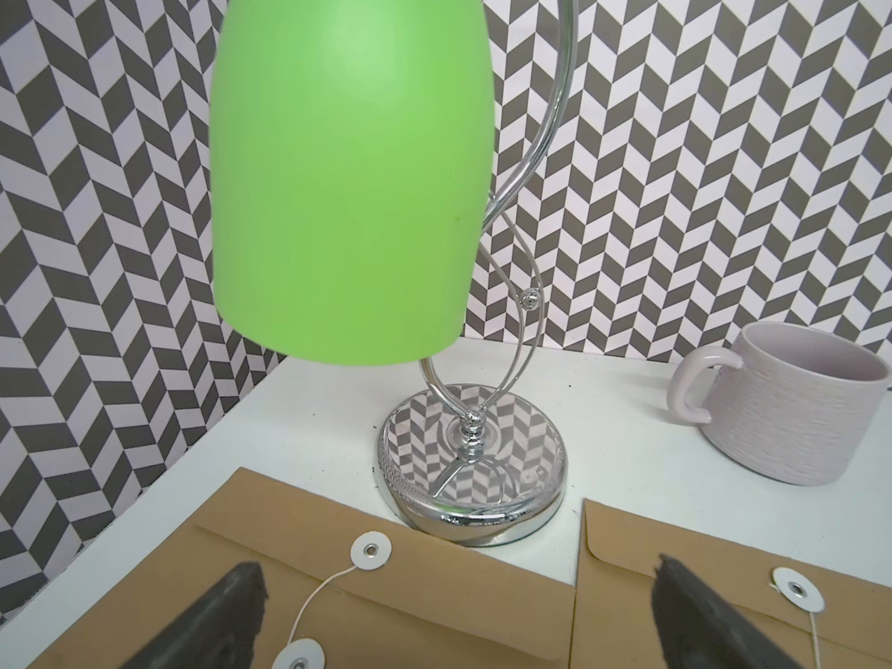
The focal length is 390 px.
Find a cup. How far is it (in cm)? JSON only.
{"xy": [786, 413], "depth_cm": 29.8}
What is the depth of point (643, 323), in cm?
47.1
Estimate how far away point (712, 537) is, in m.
0.262
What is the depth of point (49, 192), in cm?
27.6
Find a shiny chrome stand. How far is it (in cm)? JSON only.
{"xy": [471, 457], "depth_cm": 30.3}
